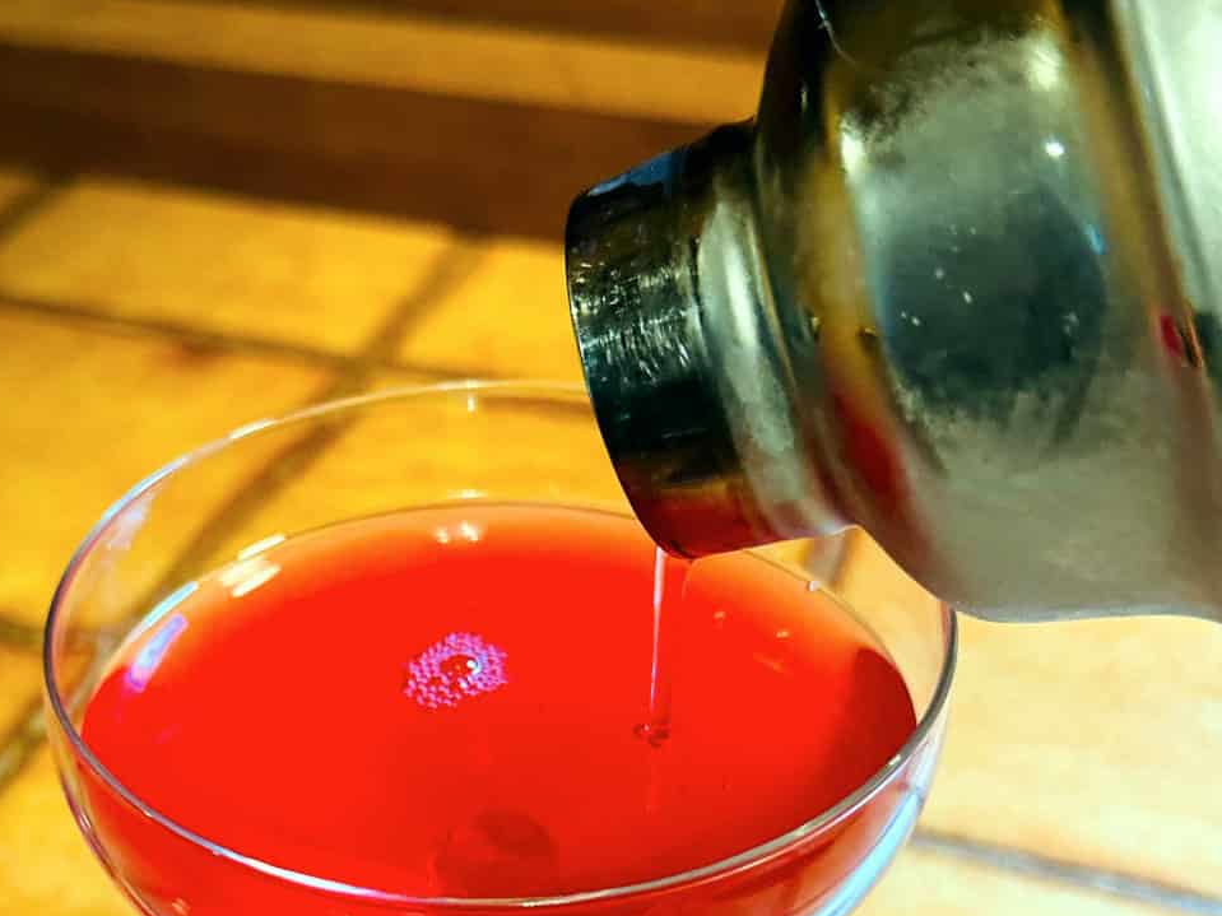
In this image, which is closer: the glass rim at (454, 897) or the point at (812, 605)? The glass rim at (454, 897).
Of the point at (1207, 63) and the point at (1030, 674), which is a longer way from the camera? The point at (1030, 674).
How far does the point at (669, 443) lie from the point of view of this shot? Approximately 30.9 cm.
